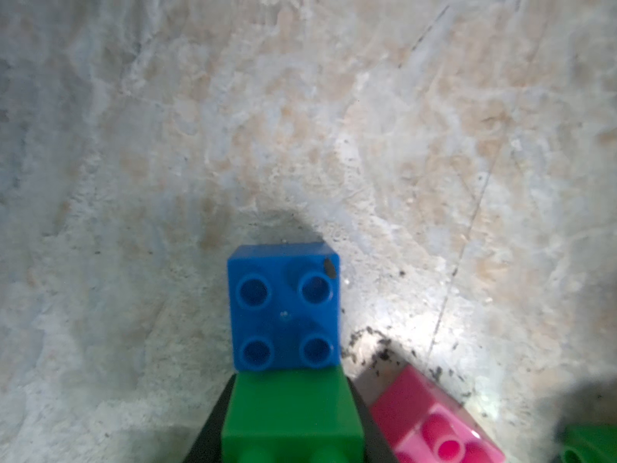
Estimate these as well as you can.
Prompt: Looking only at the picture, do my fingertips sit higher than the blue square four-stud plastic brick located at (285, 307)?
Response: no

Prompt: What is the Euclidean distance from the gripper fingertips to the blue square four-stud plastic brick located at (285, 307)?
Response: approx. 0.036 m

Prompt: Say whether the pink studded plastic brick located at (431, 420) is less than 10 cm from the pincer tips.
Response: yes

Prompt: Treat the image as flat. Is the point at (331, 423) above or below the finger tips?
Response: below

